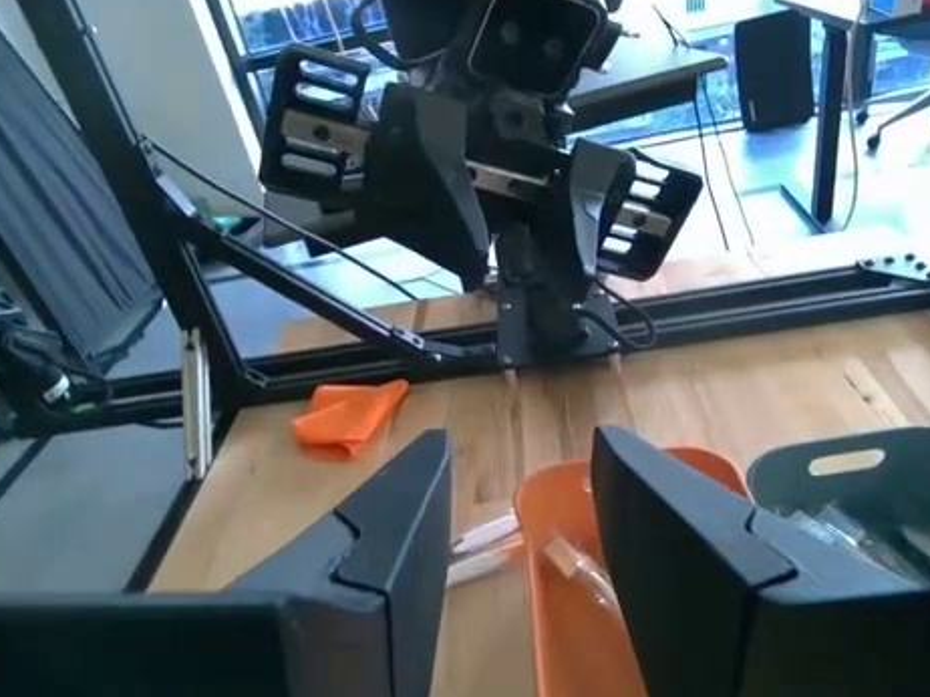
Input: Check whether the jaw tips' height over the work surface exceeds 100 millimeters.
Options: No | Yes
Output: Yes
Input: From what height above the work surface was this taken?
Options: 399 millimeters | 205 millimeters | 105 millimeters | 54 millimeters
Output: 399 millimeters
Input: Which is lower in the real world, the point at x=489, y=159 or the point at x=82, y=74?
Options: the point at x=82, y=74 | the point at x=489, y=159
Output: the point at x=489, y=159
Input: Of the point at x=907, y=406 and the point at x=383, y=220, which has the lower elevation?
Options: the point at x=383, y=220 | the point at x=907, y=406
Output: the point at x=907, y=406
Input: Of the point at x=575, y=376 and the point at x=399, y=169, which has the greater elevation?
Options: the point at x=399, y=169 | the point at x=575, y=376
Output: the point at x=399, y=169
